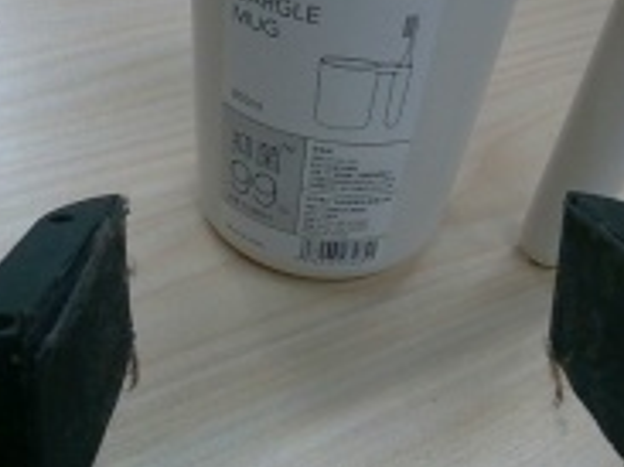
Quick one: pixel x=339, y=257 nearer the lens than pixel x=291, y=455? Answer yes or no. no
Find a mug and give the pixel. x=339, y=39
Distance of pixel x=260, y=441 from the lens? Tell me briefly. Roughly 15.7 cm from the viewpoint.
